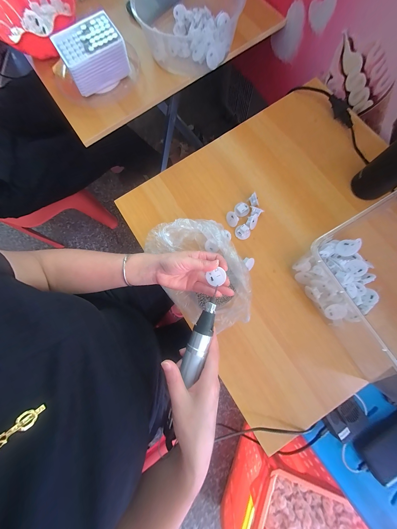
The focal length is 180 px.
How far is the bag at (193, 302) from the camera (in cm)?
35.2
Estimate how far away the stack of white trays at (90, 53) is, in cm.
40.1
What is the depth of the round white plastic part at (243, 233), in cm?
38.1
